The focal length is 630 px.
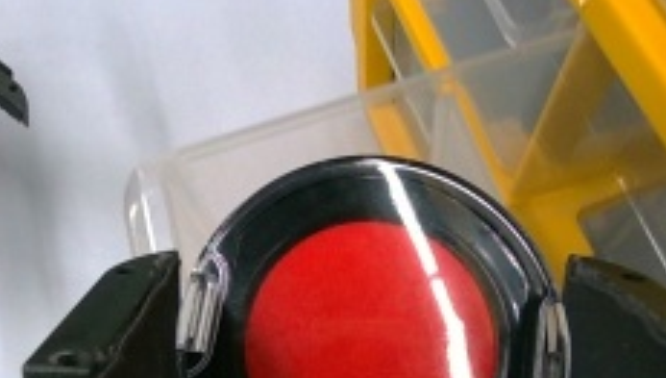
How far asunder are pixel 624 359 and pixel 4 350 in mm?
326

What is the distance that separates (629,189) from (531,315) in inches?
5.64

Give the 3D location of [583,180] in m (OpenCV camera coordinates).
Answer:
(0.085, -0.002, 0.216)

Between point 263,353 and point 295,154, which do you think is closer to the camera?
point 263,353

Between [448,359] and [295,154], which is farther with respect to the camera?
[295,154]

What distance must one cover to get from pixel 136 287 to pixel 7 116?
0.359 meters

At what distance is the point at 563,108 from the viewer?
6.99 inches

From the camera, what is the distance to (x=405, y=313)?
0.094m

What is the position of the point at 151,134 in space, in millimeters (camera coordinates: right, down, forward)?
(-111, -33, 382)

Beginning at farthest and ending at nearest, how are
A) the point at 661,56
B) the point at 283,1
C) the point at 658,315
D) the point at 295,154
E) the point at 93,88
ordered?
the point at 283,1
the point at 93,88
the point at 295,154
the point at 661,56
the point at 658,315

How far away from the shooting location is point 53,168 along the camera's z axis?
37.3cm

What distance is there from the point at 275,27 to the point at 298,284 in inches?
13.67

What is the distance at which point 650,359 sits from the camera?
77 millimetres

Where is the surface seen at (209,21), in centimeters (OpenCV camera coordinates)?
(-8.3, -11.0, 42.4)

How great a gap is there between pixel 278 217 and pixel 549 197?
5.69 inches

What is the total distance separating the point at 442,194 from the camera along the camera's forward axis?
3.79 inches

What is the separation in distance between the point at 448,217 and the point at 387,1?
0.683 feet

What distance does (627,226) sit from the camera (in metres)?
0.212

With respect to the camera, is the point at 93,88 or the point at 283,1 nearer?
the point at 93,88

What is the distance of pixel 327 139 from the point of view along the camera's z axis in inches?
6.02

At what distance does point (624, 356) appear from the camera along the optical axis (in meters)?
0.083

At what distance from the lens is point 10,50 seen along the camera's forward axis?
1.368 feet

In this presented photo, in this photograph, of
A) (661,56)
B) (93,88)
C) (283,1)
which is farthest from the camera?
(283,1)
